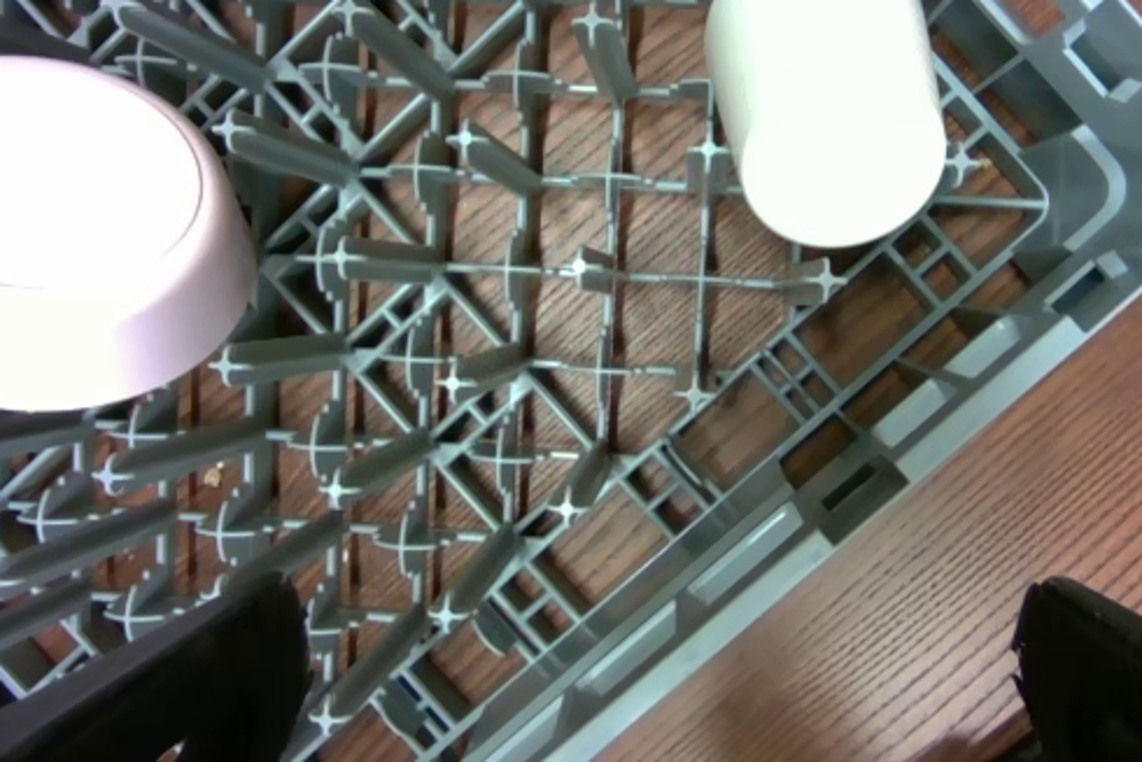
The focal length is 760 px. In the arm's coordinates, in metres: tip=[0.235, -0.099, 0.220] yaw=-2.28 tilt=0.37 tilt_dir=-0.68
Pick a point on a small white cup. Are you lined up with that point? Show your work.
Small white cup: pixel (87, 234)
Where the gripper would land: (671, 392)
Gap right in the image ~ -0.179 m
Gap up in the image ~ 0.058 m
Image right, in the arm's axes = (cos(yaw), sin(yaw)) = (cos(-2.28), sin(-2.28)) = (-0.651, -0.759)
Image up, in the arm's axes = (-sin(yaw), cos(yaw)) = (0.759, -0.651)
Move = gap right * image right + gap up * image up = -0.179 * (-0.651, -0.759) + 0.058 * (0.759, -0.651) = (0.161, 0.098) m
New position = tip + move = (0.235, -0.099) + (0.161, 0.098) = (0.396, -0.001) m
Length of the move = sqrt(0.161**2 + 0.098**2) = 0.188 m
Lined up (within 0.02 m)? 0.188 >= 0.02, so no
